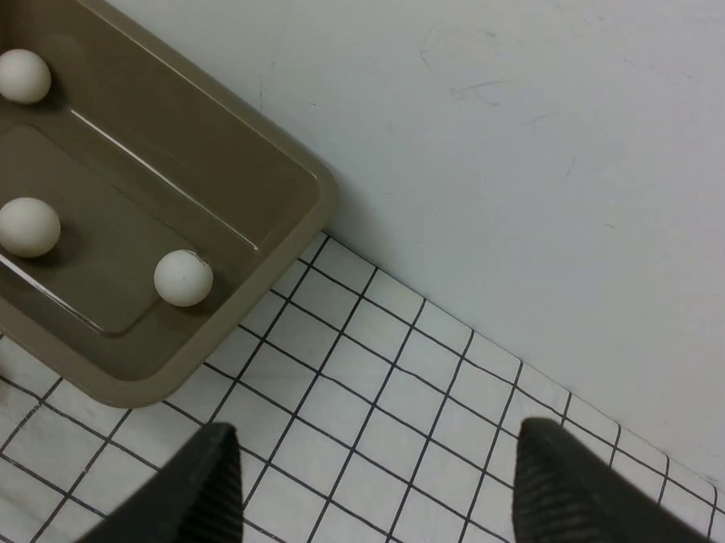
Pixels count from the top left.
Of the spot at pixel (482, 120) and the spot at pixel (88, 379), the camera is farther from the spot at pixel (482, 120).
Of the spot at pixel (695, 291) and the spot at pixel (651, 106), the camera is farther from the spot at pixel (695, 291).
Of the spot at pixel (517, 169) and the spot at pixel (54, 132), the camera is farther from the spot at pixel (54, 132).
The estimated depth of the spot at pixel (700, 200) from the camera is 0.429 m.
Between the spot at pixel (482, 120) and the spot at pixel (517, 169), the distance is 0.040 m.
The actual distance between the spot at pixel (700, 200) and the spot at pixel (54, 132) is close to 0.459 m.
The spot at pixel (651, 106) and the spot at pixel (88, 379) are 0.337 m apart.
